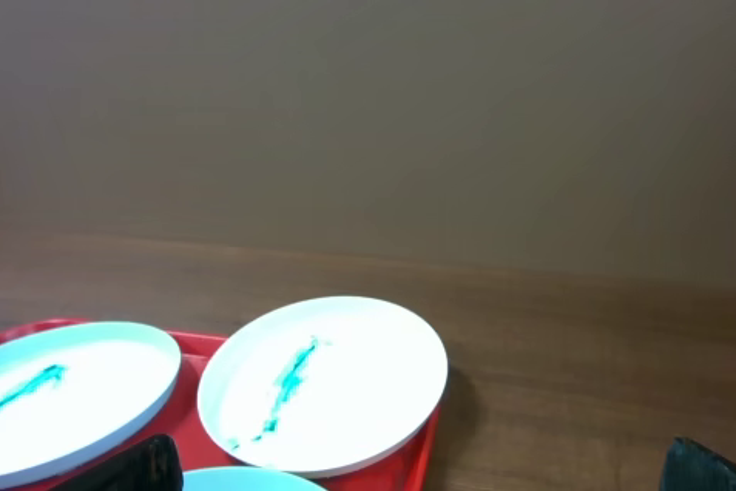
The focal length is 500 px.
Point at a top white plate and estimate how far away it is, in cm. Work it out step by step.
Position in the image: (324, 380)
Edge pixels: (204, 427), (442, 347)
Apparent size = √((442 − 204)² + (427 − 347)²) = 251 px
Real size ≈ 17.8 cm
Depth = focal length × real size ÷ apparent size = 500 × 17.8 ÷ 251 = 35.5 cm
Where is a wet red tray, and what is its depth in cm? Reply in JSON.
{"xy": [380, 488], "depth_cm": 31.0}
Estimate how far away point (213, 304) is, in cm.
53.5
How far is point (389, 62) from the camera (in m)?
0.550
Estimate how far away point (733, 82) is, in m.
0.498
